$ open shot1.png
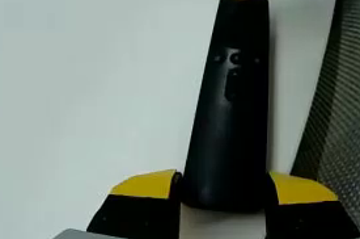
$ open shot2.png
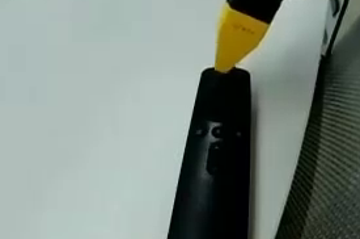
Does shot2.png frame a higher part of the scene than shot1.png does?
yes

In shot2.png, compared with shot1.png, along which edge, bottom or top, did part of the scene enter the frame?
top

